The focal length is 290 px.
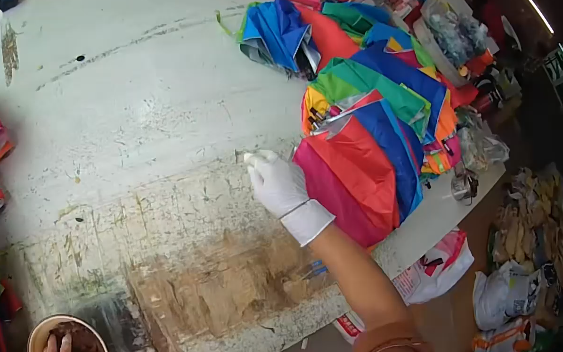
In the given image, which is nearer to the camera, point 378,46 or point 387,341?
point 387,341

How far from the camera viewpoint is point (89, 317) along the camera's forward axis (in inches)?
14.92

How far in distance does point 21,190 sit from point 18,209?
38 mm

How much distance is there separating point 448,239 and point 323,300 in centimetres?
99.4

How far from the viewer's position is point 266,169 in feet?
1.416

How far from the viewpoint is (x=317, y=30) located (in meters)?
0.763

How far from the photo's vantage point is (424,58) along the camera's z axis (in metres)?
0.953

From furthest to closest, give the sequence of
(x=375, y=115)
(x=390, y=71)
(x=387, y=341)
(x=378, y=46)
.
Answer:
(x=378, y=46) → (x=390, y=71) → (x=375, y=115) → (x=387, y=341)

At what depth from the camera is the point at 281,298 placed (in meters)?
0.547

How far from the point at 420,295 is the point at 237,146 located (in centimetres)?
131.5

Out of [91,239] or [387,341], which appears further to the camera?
[91,239]

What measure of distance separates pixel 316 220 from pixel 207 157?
0.274 metres

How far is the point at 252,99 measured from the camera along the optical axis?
2.199 feet

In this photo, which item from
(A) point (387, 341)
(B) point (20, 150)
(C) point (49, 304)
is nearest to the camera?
(A) point (387, 341)

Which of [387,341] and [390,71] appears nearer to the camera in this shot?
[387,341]

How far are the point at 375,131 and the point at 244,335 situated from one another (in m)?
0.500

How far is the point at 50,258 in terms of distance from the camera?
15.11 inches

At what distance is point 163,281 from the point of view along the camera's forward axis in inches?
18.25

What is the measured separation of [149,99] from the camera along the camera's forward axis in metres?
0.565

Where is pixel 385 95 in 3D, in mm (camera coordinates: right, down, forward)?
(260, -199, 654)

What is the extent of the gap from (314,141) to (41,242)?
0.602 meters

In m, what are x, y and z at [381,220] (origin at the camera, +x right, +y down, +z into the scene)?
(0.230, 0.090, 0.626)

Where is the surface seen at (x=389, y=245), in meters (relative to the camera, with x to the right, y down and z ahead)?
(0.291, 0.166, 0.710)
